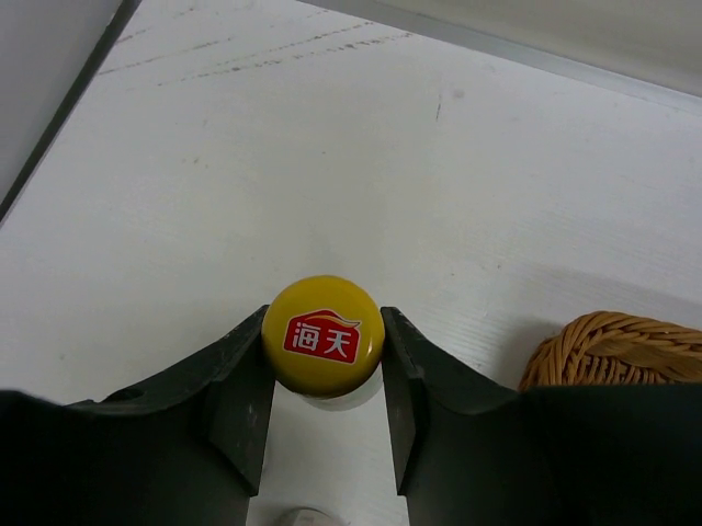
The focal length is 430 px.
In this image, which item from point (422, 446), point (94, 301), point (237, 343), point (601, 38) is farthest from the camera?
point (601, 38)

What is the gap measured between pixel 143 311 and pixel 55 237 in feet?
0.328

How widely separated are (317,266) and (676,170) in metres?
0.279

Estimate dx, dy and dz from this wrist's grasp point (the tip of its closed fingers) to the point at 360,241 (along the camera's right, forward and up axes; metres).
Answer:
(0.017, 0.169, 0.037)

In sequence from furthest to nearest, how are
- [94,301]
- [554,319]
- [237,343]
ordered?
[94,301] → [554,319] → [237,343]

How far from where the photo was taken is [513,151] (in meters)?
0.329

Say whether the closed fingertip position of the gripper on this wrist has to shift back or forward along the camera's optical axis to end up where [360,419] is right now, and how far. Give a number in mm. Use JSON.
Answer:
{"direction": "forward", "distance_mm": 138}

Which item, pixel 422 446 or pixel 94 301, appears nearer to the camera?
pixel 422 446

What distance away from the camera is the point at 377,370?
11.9 cm

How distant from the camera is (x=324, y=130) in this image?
0.343 metres

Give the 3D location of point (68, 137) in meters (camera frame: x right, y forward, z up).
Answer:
(-0.232, 0.357, 0.111)

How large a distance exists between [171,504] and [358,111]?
328 mm

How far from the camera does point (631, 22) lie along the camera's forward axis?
326mm

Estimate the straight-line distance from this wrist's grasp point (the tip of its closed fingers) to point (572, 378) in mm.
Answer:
156

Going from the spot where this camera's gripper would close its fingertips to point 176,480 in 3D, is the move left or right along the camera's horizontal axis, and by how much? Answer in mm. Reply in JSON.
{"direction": "left", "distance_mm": 20}

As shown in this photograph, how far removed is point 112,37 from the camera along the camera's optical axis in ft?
1.279

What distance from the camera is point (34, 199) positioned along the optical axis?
34.5 centimetres

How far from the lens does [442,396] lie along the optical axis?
7.1 cm

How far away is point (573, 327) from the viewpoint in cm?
23.5

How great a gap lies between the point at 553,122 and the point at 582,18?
8.9 cm

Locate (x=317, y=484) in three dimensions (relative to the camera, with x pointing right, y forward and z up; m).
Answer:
(-0.017, 0.279, -0.142)

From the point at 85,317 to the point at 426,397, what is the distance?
1.054 feet

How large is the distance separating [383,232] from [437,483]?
26.3 cm

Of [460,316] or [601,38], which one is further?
[601,38]

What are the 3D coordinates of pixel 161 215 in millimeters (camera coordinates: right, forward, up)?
(-142, 334, 42)

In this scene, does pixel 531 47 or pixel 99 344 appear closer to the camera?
pixel 99 344

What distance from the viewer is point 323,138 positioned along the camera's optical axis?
34.1 centimetres
